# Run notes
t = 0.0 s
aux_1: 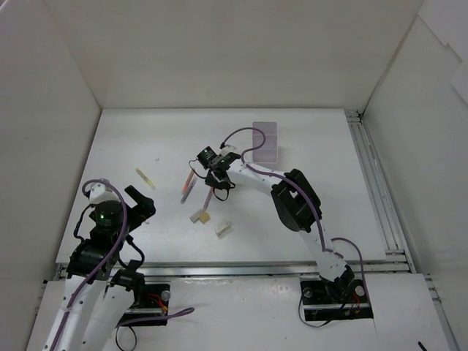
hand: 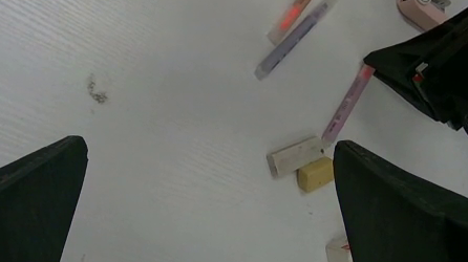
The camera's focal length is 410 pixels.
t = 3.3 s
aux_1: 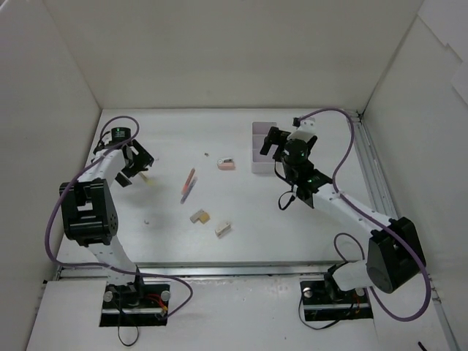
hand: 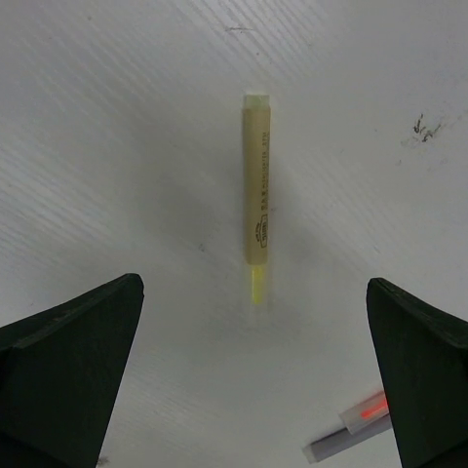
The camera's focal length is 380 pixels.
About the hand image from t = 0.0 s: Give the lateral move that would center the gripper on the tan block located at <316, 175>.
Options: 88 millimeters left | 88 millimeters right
88 millimeters right
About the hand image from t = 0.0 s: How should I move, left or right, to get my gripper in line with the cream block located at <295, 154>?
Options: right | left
right
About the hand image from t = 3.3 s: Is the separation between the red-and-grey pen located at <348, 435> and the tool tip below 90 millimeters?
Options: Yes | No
No
